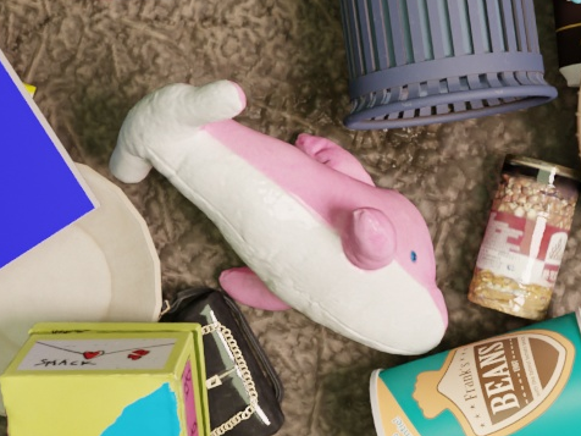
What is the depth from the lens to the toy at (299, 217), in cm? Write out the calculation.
Opposite edges: (123, 123), (448, 319)
Actual span across the view ≈ 25.6 cm
Span in pixels = √((448 - 123)² + (319 - 123)²) = 380 px
Focal length ≈ 1120 px
Depth = focal length · actual span / span in pixels = 1120 · 25.6 / 380 = 75.5 cm
